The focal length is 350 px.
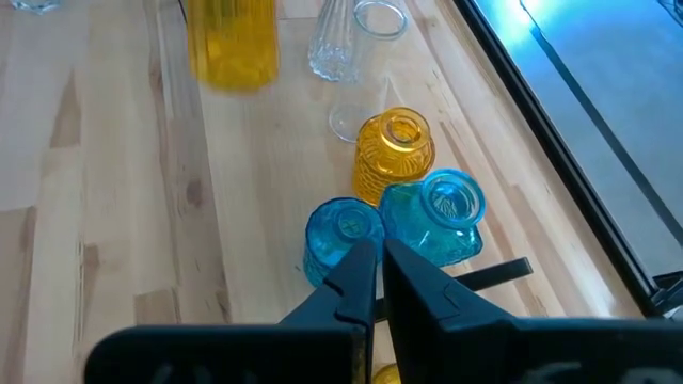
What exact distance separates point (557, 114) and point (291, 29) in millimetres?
1775

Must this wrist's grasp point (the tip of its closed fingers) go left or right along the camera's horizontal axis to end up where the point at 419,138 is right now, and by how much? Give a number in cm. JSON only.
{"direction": "right", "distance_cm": 5.1}

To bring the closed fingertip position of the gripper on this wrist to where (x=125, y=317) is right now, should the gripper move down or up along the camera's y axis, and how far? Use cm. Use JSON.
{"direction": "down", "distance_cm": 10.0}

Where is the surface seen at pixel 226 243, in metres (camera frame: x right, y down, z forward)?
(-0.115, 0.048, 0.330)

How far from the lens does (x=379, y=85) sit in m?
0.343

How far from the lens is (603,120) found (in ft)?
6.013

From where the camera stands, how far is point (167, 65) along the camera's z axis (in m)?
0.469

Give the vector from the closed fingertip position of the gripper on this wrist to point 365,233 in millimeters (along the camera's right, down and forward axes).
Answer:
(2, 10, 142)

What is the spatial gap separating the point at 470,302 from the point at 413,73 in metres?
0.514

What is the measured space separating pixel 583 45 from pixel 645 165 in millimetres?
853

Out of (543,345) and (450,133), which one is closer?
(543,345)

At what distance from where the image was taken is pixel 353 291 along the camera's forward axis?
70 millimetres

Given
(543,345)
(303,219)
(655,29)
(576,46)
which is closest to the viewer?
(543,345)

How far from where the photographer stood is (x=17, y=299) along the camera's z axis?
32.3 cm

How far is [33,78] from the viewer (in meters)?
0.429

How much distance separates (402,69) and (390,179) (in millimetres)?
288

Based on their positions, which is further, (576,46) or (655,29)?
(655,29)

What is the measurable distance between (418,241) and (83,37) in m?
0.524

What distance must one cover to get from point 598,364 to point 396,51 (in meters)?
0.565

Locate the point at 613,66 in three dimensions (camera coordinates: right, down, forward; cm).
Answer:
(156.7, -74.8, 204.6)

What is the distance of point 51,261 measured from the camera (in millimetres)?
341

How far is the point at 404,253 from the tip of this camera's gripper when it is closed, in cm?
1.8

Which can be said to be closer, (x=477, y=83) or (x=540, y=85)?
(x=477, y=83)

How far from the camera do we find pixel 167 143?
418mm

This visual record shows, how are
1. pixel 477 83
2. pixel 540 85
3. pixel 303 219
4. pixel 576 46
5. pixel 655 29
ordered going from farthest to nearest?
pixel 655 29 → pixel 576 46 → pixel 540 85 → pixel 477 83 → pixel 303 219

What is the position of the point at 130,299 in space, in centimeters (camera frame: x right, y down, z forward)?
(-21.2, 10.4, 33.7)

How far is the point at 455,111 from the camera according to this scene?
0.509 metres
